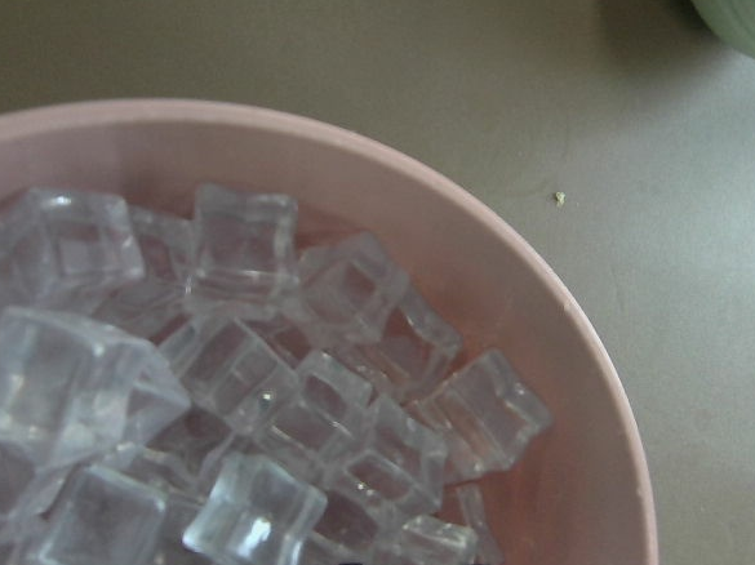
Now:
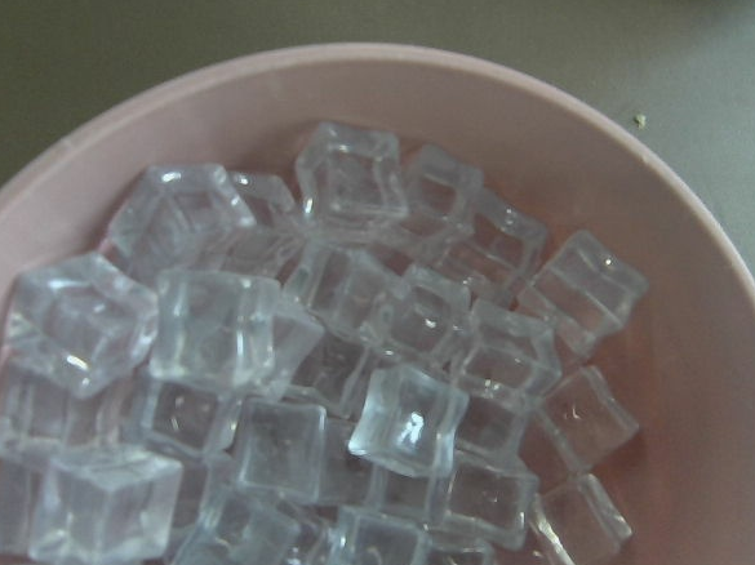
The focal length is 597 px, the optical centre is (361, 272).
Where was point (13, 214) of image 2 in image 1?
out of view
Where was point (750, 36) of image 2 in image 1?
[677, 132]
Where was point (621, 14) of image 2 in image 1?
[562, 88]
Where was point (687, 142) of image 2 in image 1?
[603, 227]
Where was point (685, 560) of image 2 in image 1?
out of view
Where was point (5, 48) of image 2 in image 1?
out of view
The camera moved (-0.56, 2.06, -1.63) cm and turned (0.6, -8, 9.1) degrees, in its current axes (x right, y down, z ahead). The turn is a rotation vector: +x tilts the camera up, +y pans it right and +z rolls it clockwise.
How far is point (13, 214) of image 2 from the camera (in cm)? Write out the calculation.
In image 1: out of view, so can't triangulate
Estimated depth ≈ 10.8 cm
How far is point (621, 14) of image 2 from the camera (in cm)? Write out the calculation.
In image 1: (562, 88)
Lens distortion: small
With the camera's turn undone = (562, 88) rotated by (-0.6, 8, -9.1) degrees = (625, 47)
Shift in y = 47 - 14 = 33 px
Pixels from centre = 47 - 272 = -225 px
Depth = (focal length × move down - pixels from centre × move ahead) / shift = (597 × 2.06 - (-225) × (-1.63)) / 33 = (1229.82 - 366.75) / 33 = 863.07 / 33 = 26.2 cm
